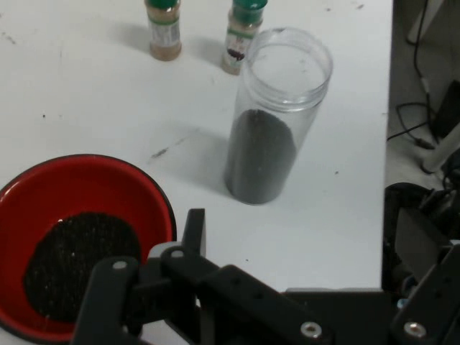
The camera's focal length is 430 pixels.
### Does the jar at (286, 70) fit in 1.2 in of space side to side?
No

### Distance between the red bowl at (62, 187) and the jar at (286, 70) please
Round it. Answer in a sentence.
The jar at (286, 70) lies at a distance from the red bowl at (62, 187) of about 9 in.

